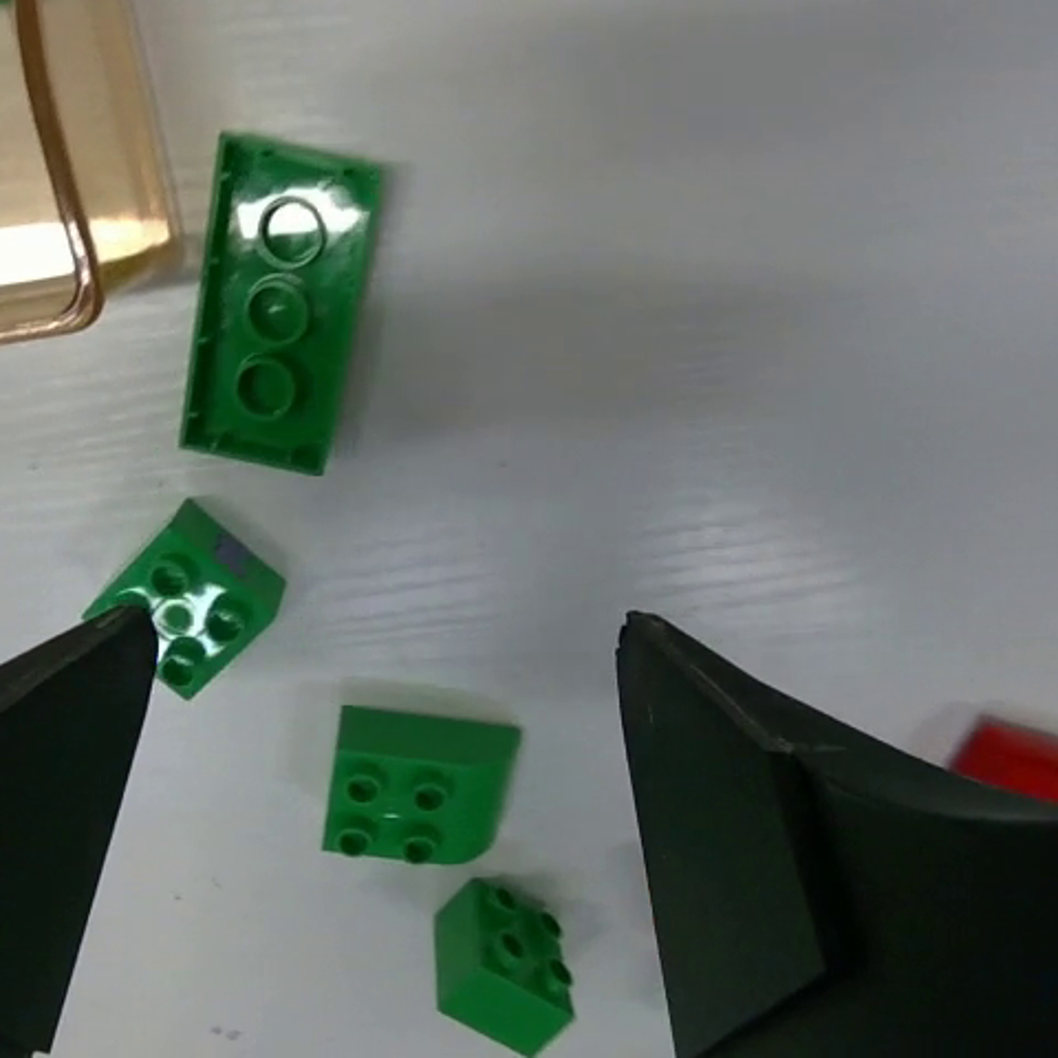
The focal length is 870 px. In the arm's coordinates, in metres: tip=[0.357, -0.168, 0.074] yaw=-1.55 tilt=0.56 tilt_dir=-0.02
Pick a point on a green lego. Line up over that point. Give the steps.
Green lego: at (289, 236)
Going straight down, the gripper lands at: (374, 529)
Gap right in the image ≈ -0.017 m
Gap up in the image ≈ 0.065 m
Image right, in the arm's axes = (cos(yaw), sin(yaw)) = (cos(-1.55), sin(-1.55)) = (0.021, -1.000)
Image up, in the arm's axes = (-sin(yaw), cos(yaw)) = (1.000, 0.021)
Move = gap right × image right + gap up × image up = -0.017 × (0.021, -1.000) + 0.065 × (1.000, 0.021) = (0.065, 0.018) m
Target = tip + move = (0.357, -0.168) + (0.065, 0.018) = (0.422, -0.150) m
Length of the move = √(0.065² + 0.018²) = 0.067 m
Already lined up (within 0.02 m)? 0.067 ≥ 0.02, so no
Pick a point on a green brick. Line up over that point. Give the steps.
Green brick: at (417, 794)
Going straight down, the gripper lands at: (374, 529)
Gap right in the image ≈ 0.011 m
Gap up in the image ≈ -0.062 m
Image right, in the arm's axes = (cos(yaw), sin(yaw)) = (cos(-1.55), sin(-1.55)) = (0.021, -1.000)
Image up, in the arm's axes = (-sin(yaw), cos(yaw)) = (1.000, 0.021)
Move = gap right × image right + gap up × image up = 0.011 × (0.021, -1.000) + (-0.062) × (1.000, 0.021) = (-0.062, -0.012) m
Target = tip + move = (0.357, -0.168) + (-0.062, -0.012) = (0.295, -0.180) m
Length of the move = √((-0.062)² + (-0.012)²) = 0.063 m
Already lined up (within 0.02 m)? 0.063 ≥ 0.02, so no
